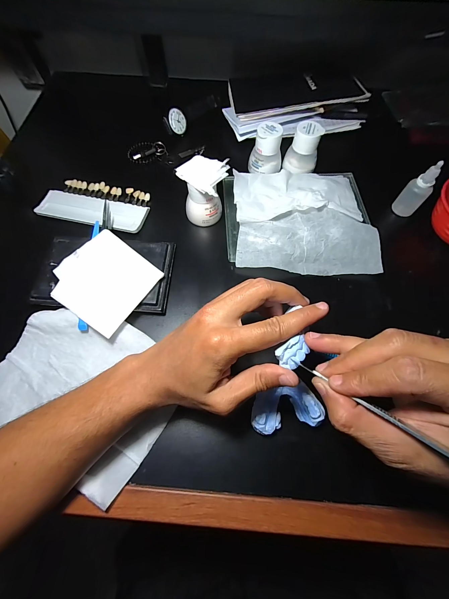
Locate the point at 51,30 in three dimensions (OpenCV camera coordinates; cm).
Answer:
(-31.0, -48.3, 45.4)

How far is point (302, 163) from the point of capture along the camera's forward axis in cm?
39.0

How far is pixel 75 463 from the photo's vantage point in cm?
19.6

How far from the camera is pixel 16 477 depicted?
17.9 cm

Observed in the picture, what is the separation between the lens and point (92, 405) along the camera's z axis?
0.200m

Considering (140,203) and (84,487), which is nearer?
(84,487)

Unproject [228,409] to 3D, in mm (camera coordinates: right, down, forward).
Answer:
(3, 84, 194)

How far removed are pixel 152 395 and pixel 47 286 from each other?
0.625ft

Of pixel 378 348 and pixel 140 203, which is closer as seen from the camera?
pixel 378 348

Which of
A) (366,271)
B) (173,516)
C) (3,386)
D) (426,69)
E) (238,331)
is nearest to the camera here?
(238,331)

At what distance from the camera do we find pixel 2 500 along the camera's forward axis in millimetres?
176

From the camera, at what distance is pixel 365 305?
307mm

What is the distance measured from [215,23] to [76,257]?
488 mm

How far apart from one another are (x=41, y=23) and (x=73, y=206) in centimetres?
37.6

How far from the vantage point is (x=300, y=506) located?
0.223 m

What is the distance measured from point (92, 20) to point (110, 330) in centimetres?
56.4

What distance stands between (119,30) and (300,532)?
2.500 ft

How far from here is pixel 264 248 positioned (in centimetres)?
32.4

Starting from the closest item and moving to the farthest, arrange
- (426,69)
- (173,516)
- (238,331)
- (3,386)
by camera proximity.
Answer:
(238,331) → (173,516) → (3,386) → (426,69)

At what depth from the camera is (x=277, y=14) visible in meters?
0.450

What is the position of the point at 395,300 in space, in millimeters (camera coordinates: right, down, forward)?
(210, 1, 311)

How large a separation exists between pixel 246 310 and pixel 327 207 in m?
0.221

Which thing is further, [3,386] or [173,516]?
[3,386]
